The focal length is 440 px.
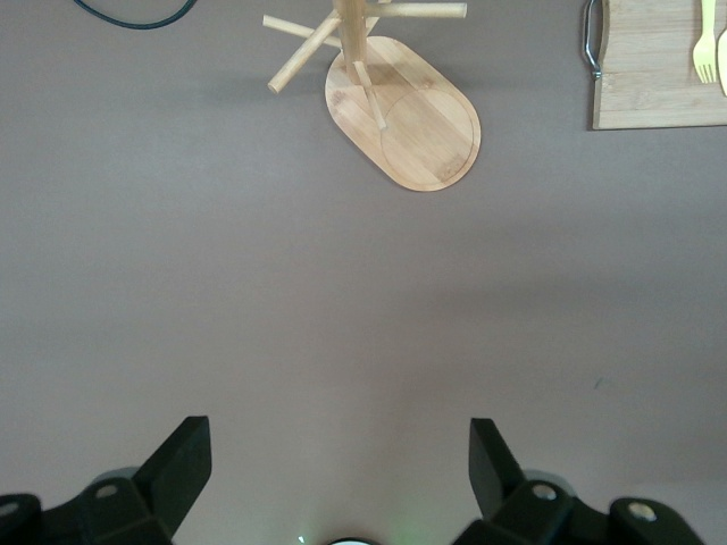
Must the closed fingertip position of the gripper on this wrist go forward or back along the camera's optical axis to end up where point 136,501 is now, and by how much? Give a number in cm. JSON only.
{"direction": "back", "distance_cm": 6.3}

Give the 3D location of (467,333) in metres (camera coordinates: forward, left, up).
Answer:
(0.630, -0.143, -0.080)

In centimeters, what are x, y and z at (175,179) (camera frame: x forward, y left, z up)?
(58.6, 25.6, 13.0)

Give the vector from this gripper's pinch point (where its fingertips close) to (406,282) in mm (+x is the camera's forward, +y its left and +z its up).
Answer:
(450, -64, 56)

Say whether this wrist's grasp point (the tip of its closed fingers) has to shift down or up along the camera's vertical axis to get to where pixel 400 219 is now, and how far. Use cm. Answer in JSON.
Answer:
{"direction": "up", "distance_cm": 14.0}

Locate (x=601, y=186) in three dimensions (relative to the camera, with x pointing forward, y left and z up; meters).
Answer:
(0.588, -0.315, 0.122)

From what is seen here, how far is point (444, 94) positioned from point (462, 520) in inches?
25.03

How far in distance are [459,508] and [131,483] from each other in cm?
69.2

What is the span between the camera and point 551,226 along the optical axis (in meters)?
0.60

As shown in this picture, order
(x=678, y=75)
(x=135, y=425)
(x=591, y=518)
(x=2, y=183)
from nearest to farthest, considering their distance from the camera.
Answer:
(x=591, y=518), (x=678, y=75), (x=2, y=183), (x=135, y=425)

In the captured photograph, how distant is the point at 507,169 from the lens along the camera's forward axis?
58.4 centimetres

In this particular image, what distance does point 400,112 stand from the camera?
561 mm

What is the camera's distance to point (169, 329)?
628 mm

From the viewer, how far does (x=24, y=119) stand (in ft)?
1.87

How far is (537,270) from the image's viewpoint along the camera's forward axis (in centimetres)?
61.2

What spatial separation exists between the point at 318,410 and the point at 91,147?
478mm

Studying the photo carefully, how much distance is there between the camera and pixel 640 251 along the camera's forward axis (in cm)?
60.6

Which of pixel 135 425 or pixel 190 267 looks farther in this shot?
pixel 135 425

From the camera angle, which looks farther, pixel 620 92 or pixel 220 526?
pixel 220 526

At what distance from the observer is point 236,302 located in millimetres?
621

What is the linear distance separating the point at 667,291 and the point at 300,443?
577 millimetres

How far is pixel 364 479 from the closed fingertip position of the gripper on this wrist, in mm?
572

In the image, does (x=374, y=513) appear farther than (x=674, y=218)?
Yes

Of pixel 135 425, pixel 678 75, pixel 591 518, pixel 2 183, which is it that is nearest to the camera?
pixel 591 518

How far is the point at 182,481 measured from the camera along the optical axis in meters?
0.13

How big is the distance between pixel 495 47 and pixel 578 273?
0.32 metres

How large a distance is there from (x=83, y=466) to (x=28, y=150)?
47.0 centimetres
